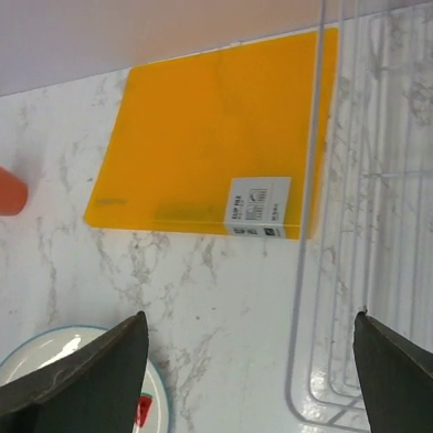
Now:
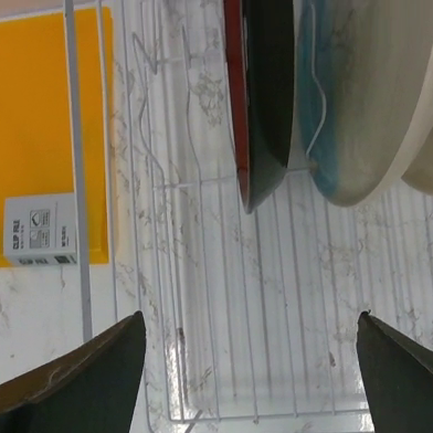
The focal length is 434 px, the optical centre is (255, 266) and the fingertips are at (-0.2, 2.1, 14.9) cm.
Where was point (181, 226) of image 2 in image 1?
[378, 215]
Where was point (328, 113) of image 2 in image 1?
out of view
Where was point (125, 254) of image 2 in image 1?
[323, 234]
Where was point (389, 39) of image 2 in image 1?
out of view
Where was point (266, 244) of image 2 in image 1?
out of view
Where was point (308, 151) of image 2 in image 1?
out of view
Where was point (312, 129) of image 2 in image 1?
out of view
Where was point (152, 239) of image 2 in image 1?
[350, 223]
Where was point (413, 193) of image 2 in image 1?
out of view
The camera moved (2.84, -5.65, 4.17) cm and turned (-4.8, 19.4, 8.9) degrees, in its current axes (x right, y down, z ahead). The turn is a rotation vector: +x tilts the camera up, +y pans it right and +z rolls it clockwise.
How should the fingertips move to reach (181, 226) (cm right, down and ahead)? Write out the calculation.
Match in image 1: (378, 215)
Lens distortion: small
With the camera's turn undone = (378, 215) rotated by (4.8, -19.4, -8.9) degrees = (217, 173)
Parallax in y = 173 - 226 = -53 px
Pixels from centre = 173 - 266 = -93 px
Depth = (focal length * move down - pixels from centre * move ahead) / parallax = (434 * (-5.65) - (-93) * 4.17) / (-53) = (-2452.1 - (-387.81)) / (-53) = -2064.29 / (-53) = 38.9 cm
Right of the camera = (x - centre x) * depth / focal length = (181 - 255) * 38.9 / 434 = -6.6 cm
Down from the camera = (y - centre y) * depth / focal length = (226 - 266) * 38.9 / 434 = -3.6 cm
From the fingertips = (right, down, depth) - fingertips = (-6.6, -3.6, 38.9) - (-0.2, 2.1, 14.9) = (-6.4, -5.7, 24.0) cm
Would closing now pinch that exact spot? no
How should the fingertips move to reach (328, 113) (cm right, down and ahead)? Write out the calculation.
Match in image 1: out of view, so can't triangulate
Depth by eye: about 29.8 cm
Right of the camera = (x - centre x) * depth / focal length = (328 - 255) * 29.8 / 434 = 5.0 cm
Down from the camera = (y - centre y) * depth / focal length = (113 - 266) * 29.8 / 434 = -10.5 cm
From the fingertips = (right, down, depth) - fingertips = (5.0, -10.5, 29.8) - (-0.2, 2.1, 14.9) = (5.2, -12.6, 14.9) cm
Would closing now pinch that exact spot? no
